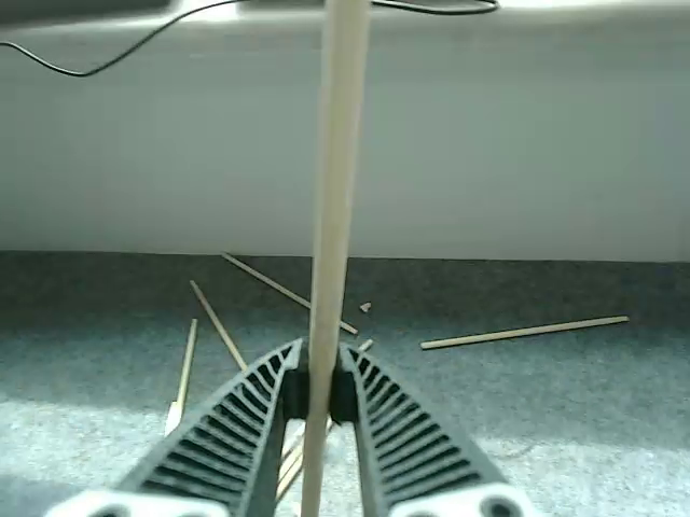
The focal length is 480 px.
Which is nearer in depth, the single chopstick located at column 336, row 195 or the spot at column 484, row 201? the single chopstick located at column 336, row 195
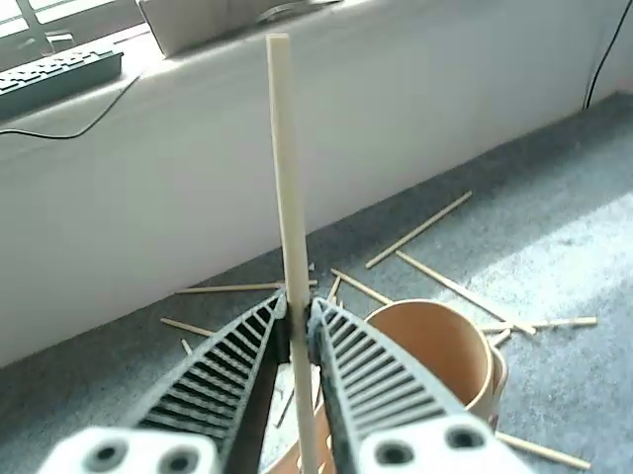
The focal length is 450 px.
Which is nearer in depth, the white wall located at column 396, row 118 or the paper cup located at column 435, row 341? the paper cup
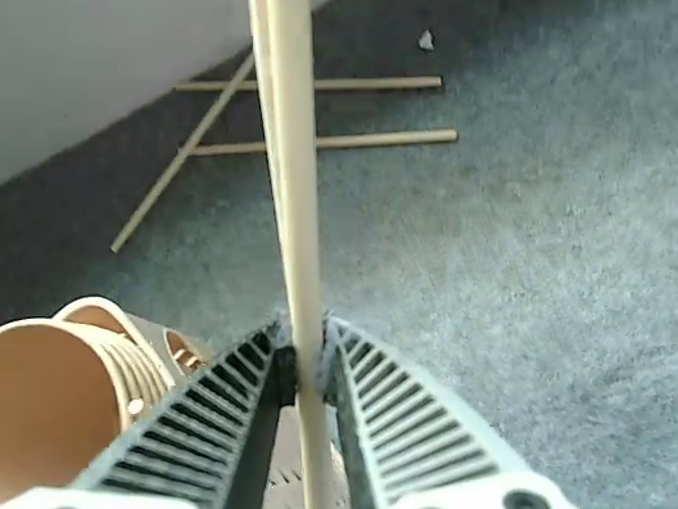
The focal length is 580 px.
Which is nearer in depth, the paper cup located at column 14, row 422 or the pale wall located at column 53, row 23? the paper cup
